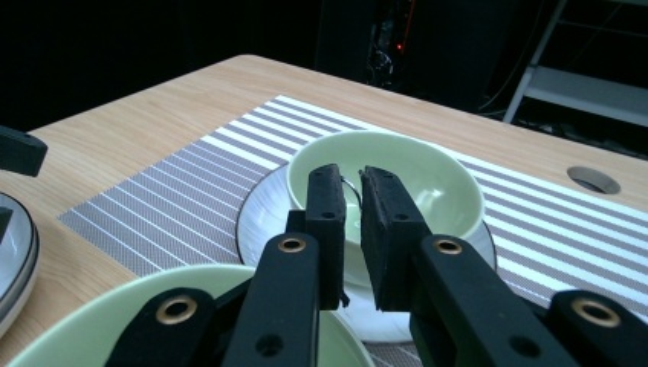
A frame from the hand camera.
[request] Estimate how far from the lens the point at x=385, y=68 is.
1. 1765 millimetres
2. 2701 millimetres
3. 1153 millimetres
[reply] 1
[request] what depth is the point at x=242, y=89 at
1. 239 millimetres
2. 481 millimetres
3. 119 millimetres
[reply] 2
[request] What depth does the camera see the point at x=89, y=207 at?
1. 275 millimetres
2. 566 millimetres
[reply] 1
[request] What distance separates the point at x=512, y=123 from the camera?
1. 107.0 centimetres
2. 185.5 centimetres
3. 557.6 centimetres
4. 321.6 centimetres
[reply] 2
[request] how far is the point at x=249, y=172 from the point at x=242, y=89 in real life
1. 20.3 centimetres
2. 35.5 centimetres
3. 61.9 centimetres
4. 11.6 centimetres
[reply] 1
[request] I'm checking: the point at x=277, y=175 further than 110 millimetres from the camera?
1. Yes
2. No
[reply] 1
